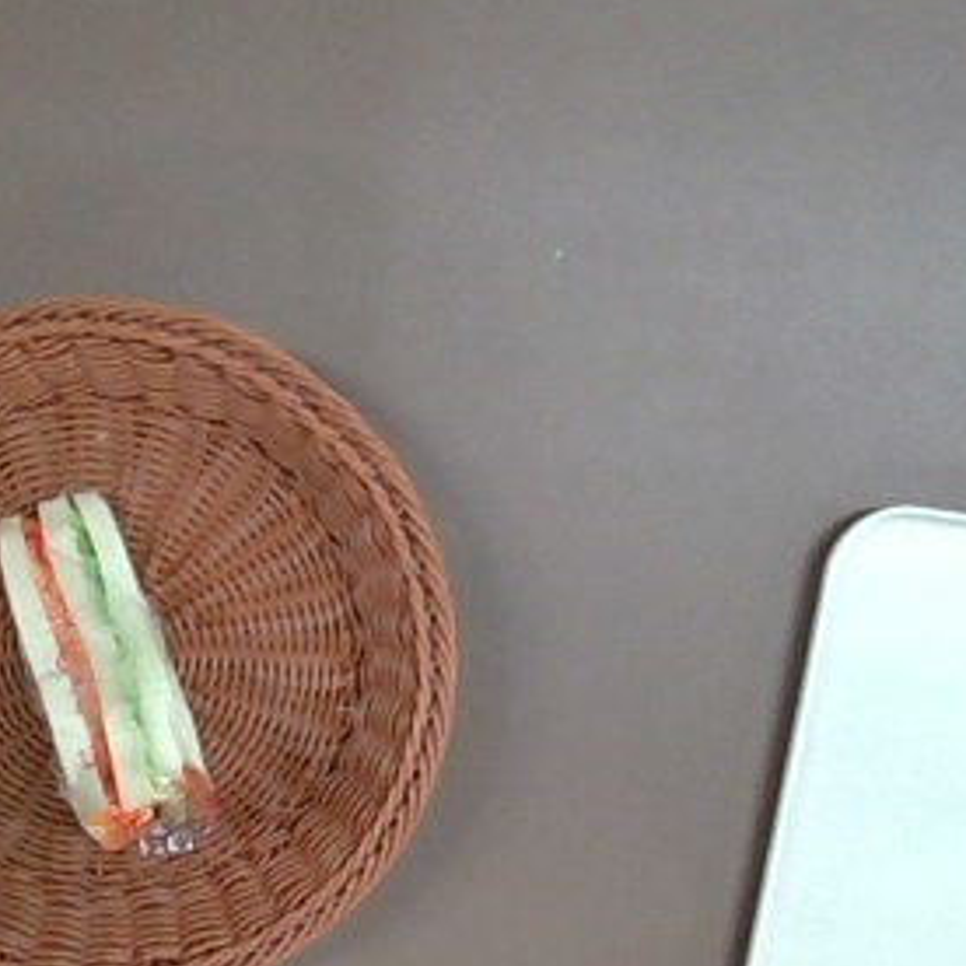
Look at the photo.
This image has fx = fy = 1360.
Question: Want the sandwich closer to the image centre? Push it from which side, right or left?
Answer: left

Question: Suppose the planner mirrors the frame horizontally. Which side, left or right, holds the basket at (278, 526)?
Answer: right

